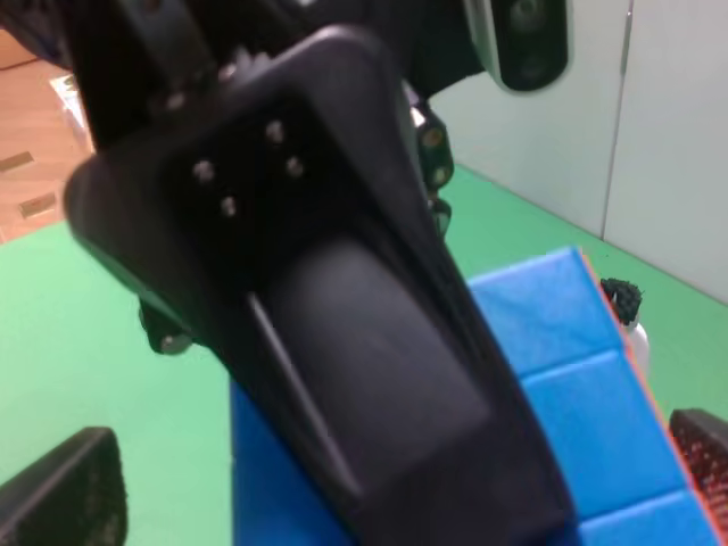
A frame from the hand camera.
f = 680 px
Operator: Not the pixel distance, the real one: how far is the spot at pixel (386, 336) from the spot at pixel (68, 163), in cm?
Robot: Around 270 cm.
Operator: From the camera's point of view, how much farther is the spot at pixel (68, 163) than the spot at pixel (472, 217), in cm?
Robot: Around 190 cm.
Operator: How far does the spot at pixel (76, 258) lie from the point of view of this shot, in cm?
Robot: Around 64 cm.
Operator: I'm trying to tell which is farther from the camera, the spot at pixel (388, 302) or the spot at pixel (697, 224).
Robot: The spot at pixel (697, 224).
